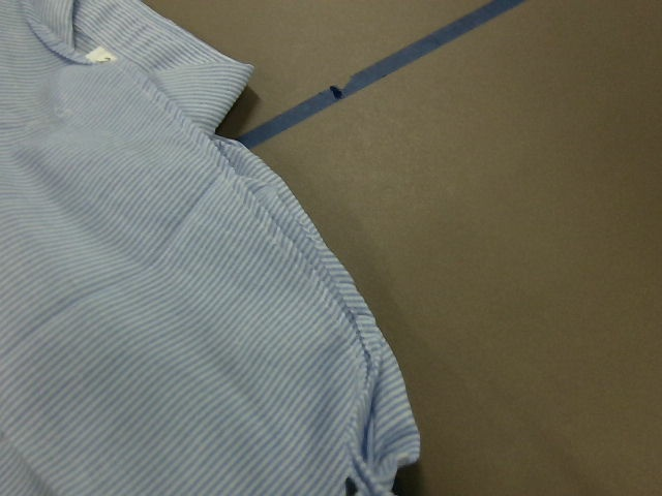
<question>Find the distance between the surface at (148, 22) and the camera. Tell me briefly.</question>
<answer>272mm from the camera.</answer>
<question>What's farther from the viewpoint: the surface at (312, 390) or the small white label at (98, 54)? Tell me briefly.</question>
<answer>The small white label at (98, 54) is farther.</answer>
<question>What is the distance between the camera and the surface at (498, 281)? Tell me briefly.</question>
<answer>Roughly 188mm.</answer>
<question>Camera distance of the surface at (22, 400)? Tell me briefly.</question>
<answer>The surface at (22, 400) sits about 161mm away.</answer>
